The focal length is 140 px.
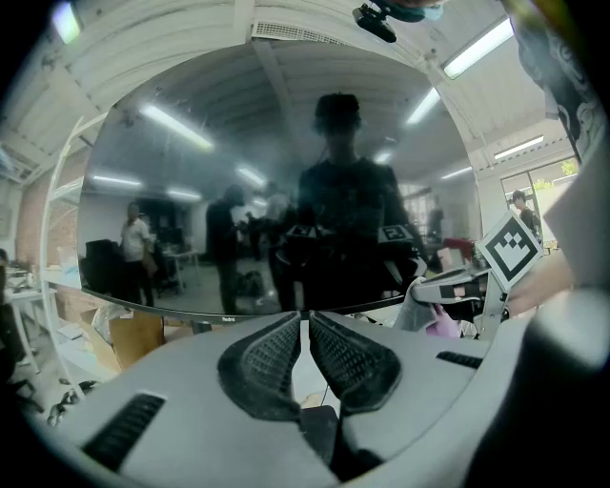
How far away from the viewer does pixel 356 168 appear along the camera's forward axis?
19.1cm

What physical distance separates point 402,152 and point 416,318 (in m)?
0.27

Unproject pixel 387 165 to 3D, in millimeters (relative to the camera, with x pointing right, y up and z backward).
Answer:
(129, 119, -193)

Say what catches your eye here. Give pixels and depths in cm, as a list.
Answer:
- screen (286,191): 21.2 cm

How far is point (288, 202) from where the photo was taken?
0.21 meters

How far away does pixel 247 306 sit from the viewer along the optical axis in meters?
0.21

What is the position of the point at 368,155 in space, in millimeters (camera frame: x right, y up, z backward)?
(97, 131, -192)

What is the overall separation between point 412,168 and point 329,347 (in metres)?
0.28

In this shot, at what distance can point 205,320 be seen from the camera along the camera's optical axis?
19.9 centimetres

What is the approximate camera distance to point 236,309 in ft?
0.70

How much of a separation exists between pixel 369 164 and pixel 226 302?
12.42 inches

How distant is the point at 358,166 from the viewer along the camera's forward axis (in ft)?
0.63

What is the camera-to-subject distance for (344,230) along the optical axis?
0.21 m

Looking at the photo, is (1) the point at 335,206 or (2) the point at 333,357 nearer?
(2) the point at 333,357

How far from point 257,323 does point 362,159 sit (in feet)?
0.78

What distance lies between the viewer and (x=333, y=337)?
0.255 ft

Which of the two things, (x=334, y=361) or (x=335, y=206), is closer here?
(x=334, y=361)
